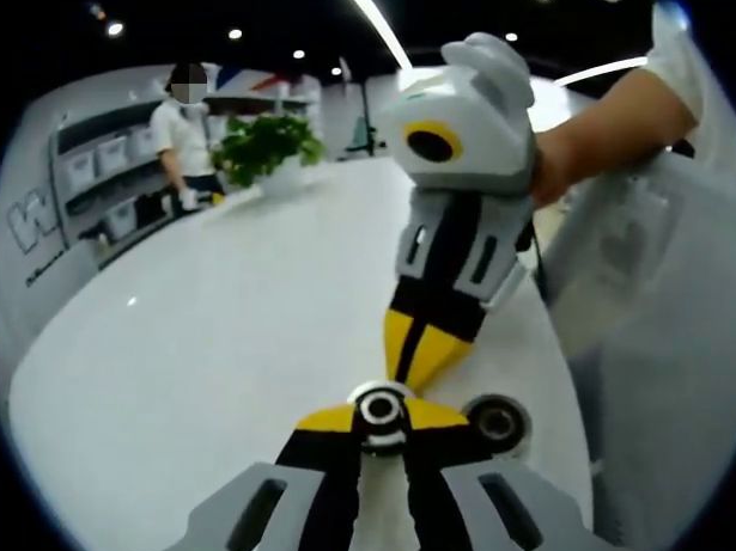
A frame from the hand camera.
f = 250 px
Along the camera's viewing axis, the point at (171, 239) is 23.7in out.
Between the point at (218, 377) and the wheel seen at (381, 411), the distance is 5.4in.
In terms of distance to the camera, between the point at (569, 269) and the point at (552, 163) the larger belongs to the point at (569, 269).
